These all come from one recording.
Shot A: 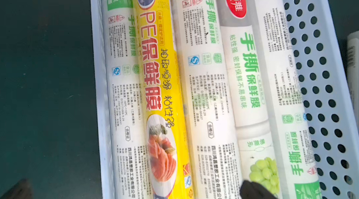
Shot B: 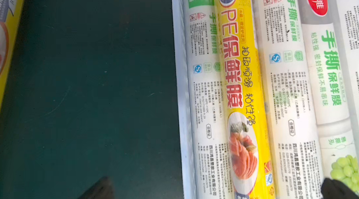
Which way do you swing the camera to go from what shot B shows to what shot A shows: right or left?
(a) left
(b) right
b
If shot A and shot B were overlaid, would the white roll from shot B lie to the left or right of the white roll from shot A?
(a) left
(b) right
b
